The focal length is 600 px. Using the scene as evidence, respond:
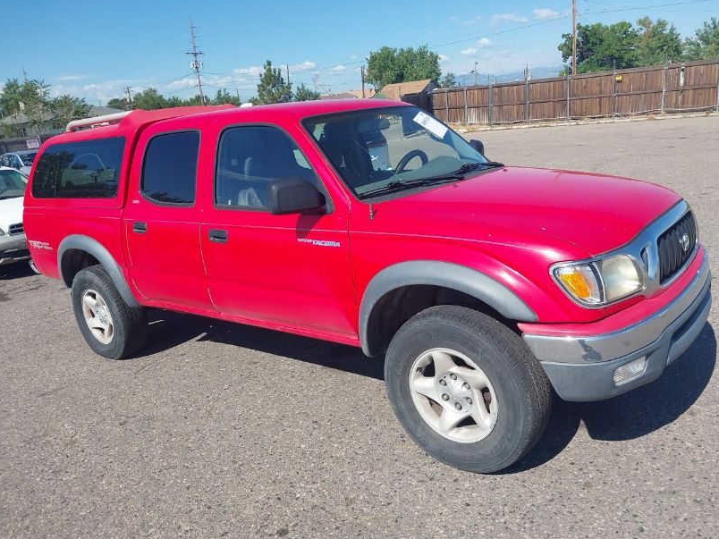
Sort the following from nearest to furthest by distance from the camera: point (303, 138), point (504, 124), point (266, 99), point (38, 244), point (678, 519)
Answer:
point (678, 519)
point (303, 138)
point (38, 244)
point (504, 124)
point (266, 99)

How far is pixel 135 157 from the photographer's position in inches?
180

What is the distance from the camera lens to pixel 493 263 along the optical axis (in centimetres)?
275

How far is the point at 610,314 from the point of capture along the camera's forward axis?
8.79 ft

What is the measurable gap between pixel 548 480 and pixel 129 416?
2760mm

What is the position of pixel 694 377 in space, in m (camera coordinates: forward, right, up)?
(3.72, 2.08, -0.67)

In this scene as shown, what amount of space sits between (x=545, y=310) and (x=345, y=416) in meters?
1.64

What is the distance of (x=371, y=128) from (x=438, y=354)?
170 cm

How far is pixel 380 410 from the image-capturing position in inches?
150

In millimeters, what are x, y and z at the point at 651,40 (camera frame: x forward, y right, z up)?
(78380, 38171, 29924)

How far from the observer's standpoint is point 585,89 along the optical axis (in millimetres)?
31238

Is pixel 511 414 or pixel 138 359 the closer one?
pixel 511 414

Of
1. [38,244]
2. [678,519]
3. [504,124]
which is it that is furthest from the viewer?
[504,124]

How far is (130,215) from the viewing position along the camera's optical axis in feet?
14.9

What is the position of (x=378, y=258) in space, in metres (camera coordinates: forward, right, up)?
(3.17, 0.10, 0.06)

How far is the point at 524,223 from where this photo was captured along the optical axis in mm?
2821

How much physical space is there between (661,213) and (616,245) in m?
0.58

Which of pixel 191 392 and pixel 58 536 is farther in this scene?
pixel 191 392

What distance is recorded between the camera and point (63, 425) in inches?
162

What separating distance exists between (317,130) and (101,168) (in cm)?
215

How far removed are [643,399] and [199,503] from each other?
2.59 meters

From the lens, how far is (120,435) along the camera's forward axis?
3876 mm

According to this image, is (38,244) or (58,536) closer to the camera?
(58,536)
